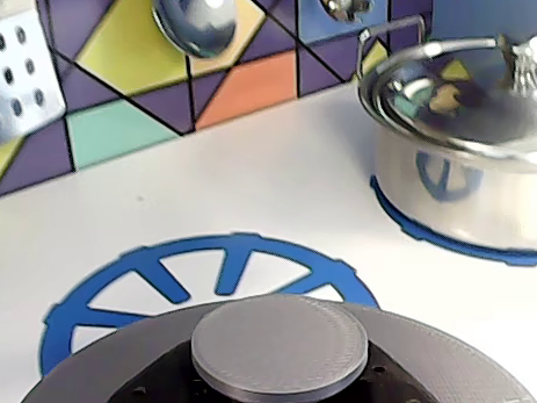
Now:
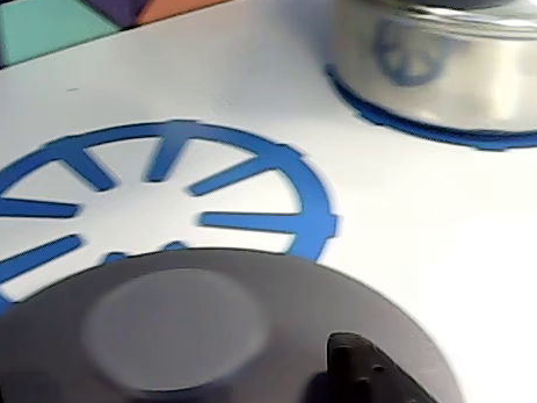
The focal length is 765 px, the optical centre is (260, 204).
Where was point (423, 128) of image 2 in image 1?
[460, 245]
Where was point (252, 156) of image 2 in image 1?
[307, 271]
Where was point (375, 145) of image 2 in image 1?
[417, 261]
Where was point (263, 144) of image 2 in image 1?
[319, 259]
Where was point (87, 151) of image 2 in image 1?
[161, 262]
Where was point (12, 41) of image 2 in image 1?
[80, 146]
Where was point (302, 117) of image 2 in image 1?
[350, 231]
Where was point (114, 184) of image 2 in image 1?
[187, 297]
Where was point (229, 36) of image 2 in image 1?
[278, 143]
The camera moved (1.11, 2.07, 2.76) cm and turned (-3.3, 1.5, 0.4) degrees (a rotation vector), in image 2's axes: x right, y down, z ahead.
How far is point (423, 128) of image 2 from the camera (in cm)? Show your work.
Same point in image 1: (460, 245)
Lens distortion: small
Without the rotation = (460, 245) rotated by (3.3, -1.5, -0.4) degrees = (439, 199)
Parallax in y = 199 - 128 = 71 px
Pixels from centre = 199 - 204 = -5 px
Depth = (focal length * move down - pixels from centre * move ahead) / parallax = (765 * 2.07 - (-5) * 2.76) / 71 = (1583.55 - (-13.8)) / 71 = 1597.35 / 71 = 22.5 cm
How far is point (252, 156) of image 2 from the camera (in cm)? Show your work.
Same point in image 1: (307, 271)
Lens distortion: small
Without the rotation = (307, 271) rotated by (3.3, -1.5, -0.4) degrees = (287, 226)
Parallax in y = 226 - 156 = 70 px
Pixels from centre = 226 - 204 = 22 px
Depth = (focal length * move down - pixels from centre * move ahead) / parallax = (765 * 2.07 - 22 * 2.76) / 70 = (1583.55 - 60.72) / 70 = 1522.83 / 70 = 21.8 cm
